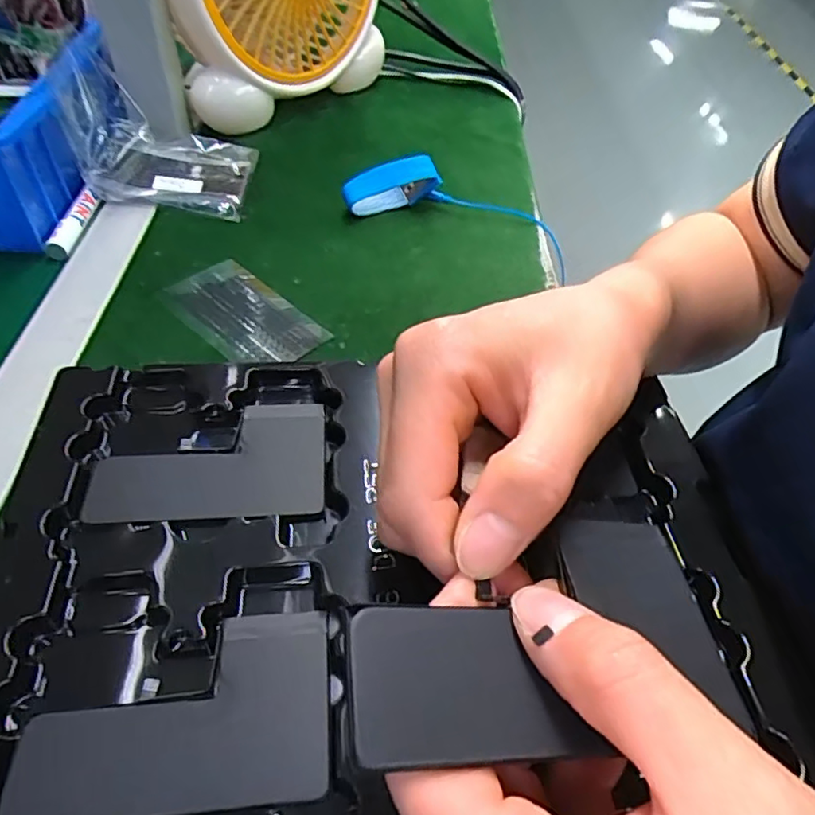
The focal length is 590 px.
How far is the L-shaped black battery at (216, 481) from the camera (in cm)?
25.5
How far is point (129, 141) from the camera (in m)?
0.405
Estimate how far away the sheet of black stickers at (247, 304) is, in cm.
37.9
